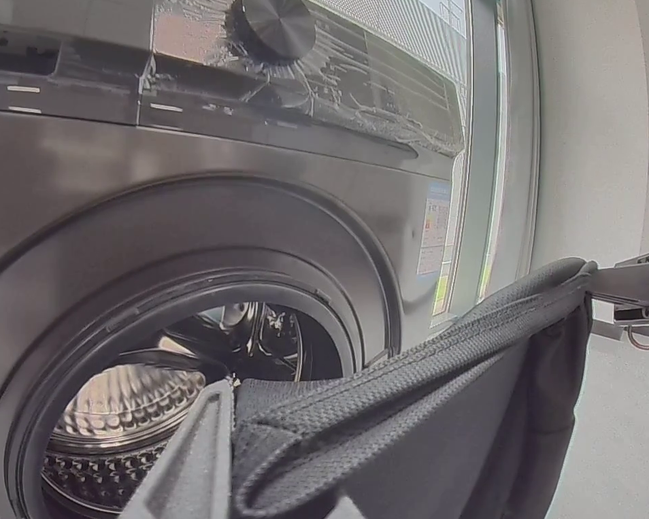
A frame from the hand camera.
[INFO] the point at (307, 222) z-depth: 27 cm.
[INFO] closer to camera (the point at (312, 356) vs the point at (35, 384)): The point at (35, 384).
[INFO] viewer distance to the point at (141, 188): 17 cm.
